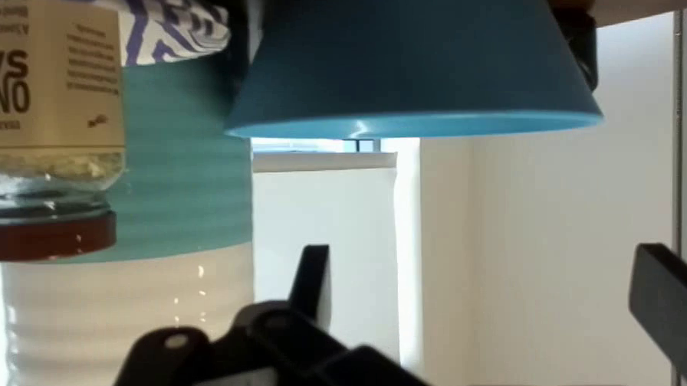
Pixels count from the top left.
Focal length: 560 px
Input: For pixel column 632, row 328 and pixel column 518, row 371, whose distance to the camera is larger?
1) pixel column 632, row 328 2) pixel column 518, row 371
Output: 2)
Input: I need to know: is pixel column 443, row 37 over 0.1 metres from the camera?
1) No 2) Yes
Output: 2)
Input: Which lies at a shorter distance from the camera: pixel column 617, row 195 or pixel column 251, row 323?
1) pixel column 251, row 323 2) pixel column 617, row 195
Output: 1)
Input: How far from the camera would you say pixel column 515, row 199 is?
1) 1.5 metres 2) 3.7 metres 3) 2.3 metres
Output: 1)
